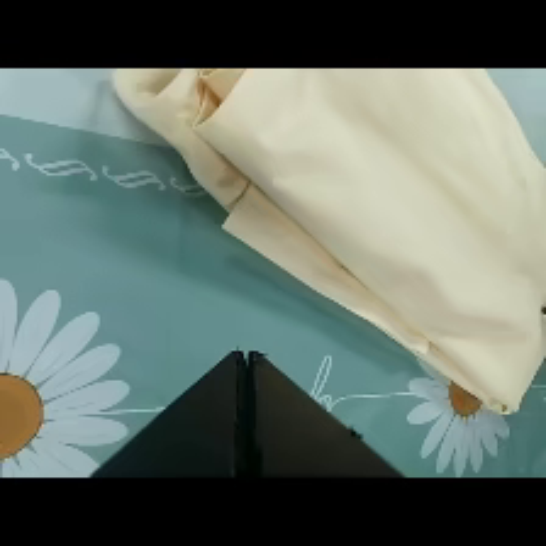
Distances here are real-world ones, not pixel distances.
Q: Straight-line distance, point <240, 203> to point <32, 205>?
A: 0.101 m
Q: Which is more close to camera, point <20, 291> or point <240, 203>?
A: point <20, 291>
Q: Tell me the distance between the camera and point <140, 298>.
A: 0.289 m
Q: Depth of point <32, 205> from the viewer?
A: 0.262 m
